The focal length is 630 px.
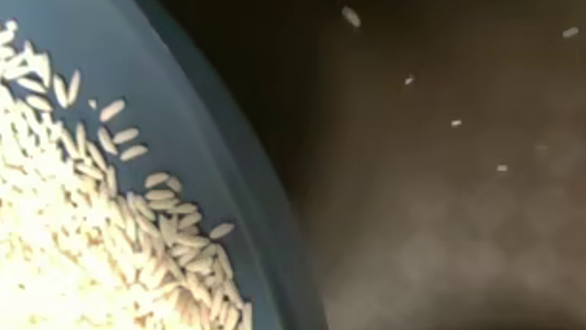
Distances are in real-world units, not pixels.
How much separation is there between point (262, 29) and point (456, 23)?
2.12 inches

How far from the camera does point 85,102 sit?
12.0cm

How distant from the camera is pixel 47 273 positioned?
129mm

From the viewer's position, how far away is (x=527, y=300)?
0.179 metres

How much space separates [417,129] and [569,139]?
4.3 centimetres

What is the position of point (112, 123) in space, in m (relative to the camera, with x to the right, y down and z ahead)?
(-0.034, -0.008, 0.120)

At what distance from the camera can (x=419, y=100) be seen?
175 millimetres

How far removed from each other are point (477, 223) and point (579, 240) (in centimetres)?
3.0

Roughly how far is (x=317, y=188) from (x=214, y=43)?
0.050 metres

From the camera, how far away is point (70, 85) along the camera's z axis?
12.0 cm

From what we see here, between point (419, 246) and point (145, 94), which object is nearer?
point (145, 94)

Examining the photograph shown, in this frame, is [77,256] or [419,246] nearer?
[77,256]

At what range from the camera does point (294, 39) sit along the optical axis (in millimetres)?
175

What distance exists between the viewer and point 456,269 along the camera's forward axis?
0.587ft

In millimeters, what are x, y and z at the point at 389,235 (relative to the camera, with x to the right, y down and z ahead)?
(28, 20, 179)

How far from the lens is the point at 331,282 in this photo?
181 mm

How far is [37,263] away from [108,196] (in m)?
0.022

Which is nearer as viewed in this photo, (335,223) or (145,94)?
(145,94)

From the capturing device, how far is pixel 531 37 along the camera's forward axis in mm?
171

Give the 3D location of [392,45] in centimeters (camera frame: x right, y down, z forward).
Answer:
(2.8, -3.3, 17.4)
